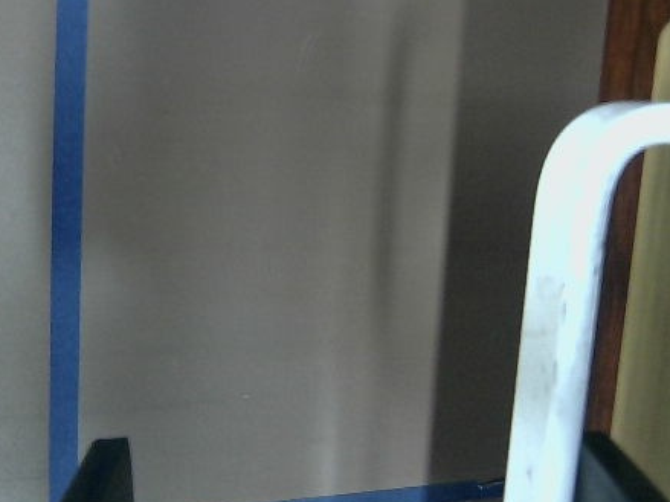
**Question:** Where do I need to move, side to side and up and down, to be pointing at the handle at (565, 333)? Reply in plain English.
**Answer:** It needs 0.039 metres right and 0.035 metres up.

